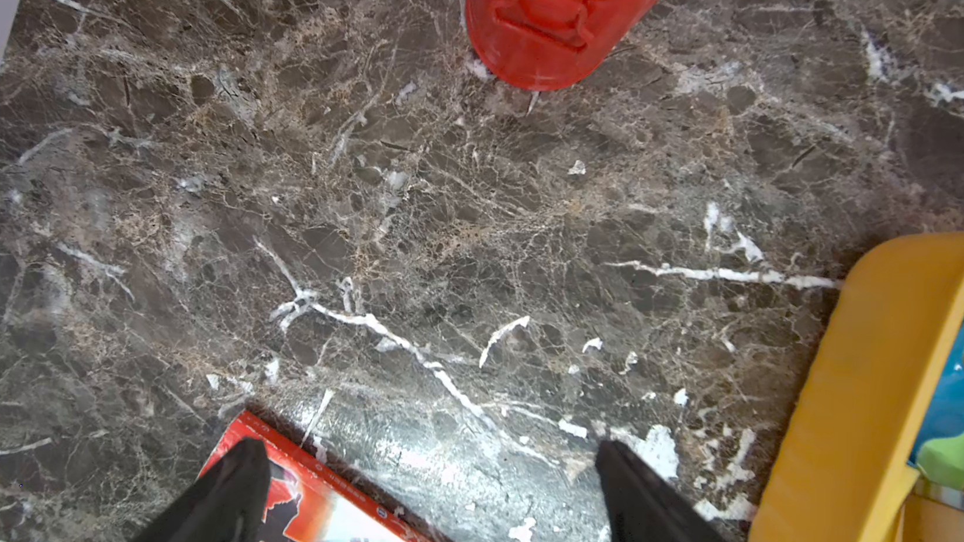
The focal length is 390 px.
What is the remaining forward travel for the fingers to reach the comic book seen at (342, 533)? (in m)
0.072 metres
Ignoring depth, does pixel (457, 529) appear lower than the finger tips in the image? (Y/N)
Y
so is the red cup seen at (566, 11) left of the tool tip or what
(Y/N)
N
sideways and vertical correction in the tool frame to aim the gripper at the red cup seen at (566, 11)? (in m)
right by 0.050 metres; up by 0.093 metres
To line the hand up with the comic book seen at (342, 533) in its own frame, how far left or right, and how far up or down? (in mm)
left by 53 millimetres; down by 164 millimetres
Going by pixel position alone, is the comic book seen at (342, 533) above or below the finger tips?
below
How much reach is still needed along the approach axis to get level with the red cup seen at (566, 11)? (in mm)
103 millimetres
